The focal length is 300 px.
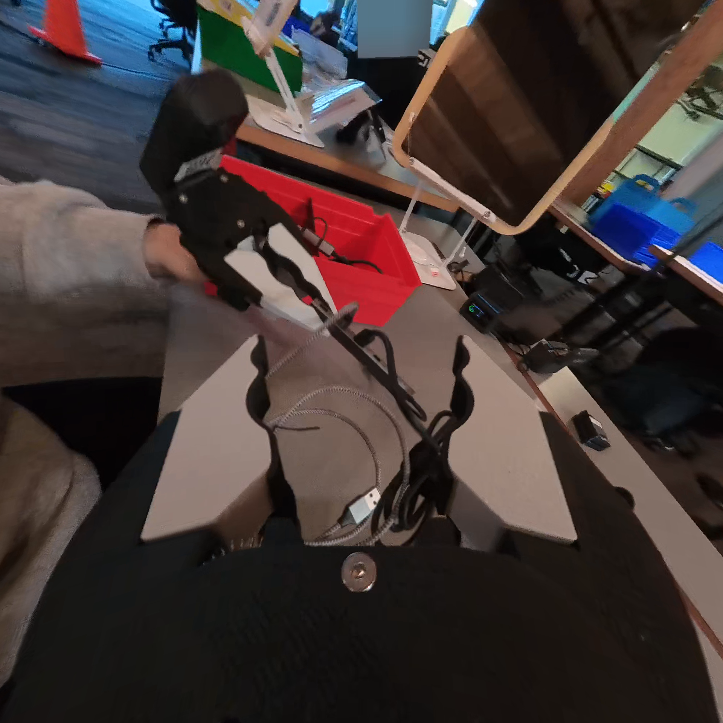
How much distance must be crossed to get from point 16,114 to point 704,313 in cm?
350.2

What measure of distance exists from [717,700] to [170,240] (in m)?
0.71

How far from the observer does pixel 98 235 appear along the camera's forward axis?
263 mm

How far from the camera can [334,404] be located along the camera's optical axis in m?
0.37

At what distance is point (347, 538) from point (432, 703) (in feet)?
0.85

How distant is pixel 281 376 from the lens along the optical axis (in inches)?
14.38

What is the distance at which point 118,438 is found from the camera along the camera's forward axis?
14.18 inches

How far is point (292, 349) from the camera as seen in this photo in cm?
39.9

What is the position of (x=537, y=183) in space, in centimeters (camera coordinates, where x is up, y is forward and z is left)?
(31.9, 54.5, -31.6)

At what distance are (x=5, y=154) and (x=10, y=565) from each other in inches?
84.18

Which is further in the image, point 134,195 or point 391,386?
point 134,195

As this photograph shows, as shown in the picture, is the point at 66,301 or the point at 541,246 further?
the point at 541,246

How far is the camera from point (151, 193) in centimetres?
165.1

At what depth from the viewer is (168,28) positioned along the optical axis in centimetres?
336.0

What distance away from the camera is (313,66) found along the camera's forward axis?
1417 mm

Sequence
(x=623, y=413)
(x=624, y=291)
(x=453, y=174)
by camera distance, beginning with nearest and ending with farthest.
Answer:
(x=453, y=174) < (x=624, y=291) < (x=623, y=413)

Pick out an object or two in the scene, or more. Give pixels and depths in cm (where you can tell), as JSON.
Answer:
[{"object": "braided cable", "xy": [305, 344]}, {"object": "black cable", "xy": [392, 365]}, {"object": "hub", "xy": [363, 359], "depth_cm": 26.8}, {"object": "red bin", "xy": [368, 281], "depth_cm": 41.1}]

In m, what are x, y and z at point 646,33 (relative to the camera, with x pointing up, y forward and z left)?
(0.487, 0.450, -0.423)
